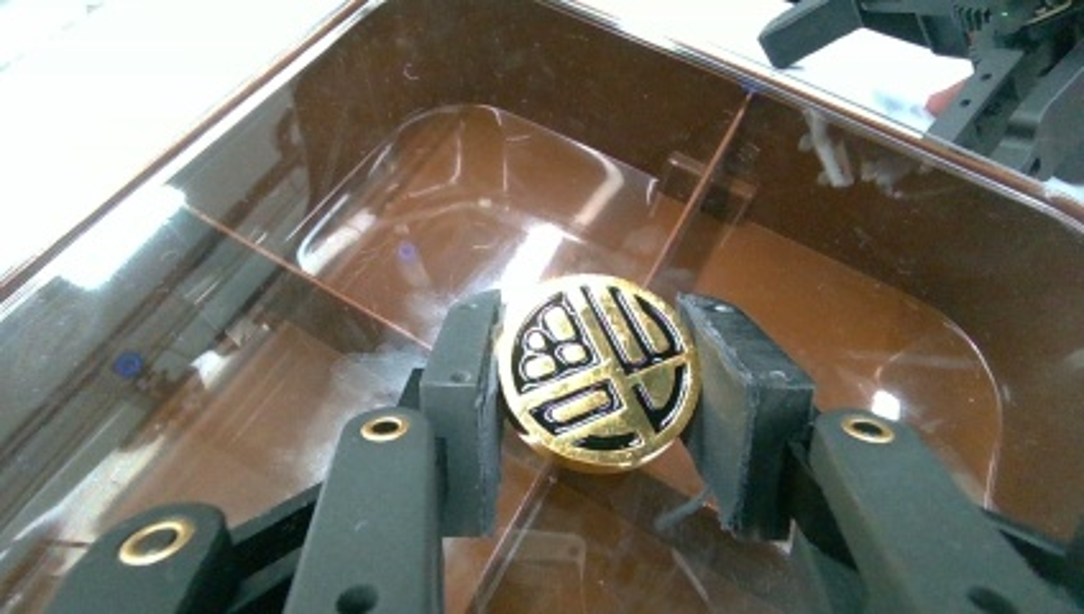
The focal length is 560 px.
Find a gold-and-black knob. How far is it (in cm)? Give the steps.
Position in the image: (596, 379)
Endpoints: (583, 276), (616, 472)
Apparent span = √((616 - 583)² + (472 - 276)²) = 199 px
Real span ≈ 3.4 cm
Depth = focal length · real span / apparent span = 560 · 3.4 / 199 = 9.6 cm
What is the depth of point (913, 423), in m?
0.181
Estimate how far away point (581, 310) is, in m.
0.096
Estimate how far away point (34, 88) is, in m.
0.241
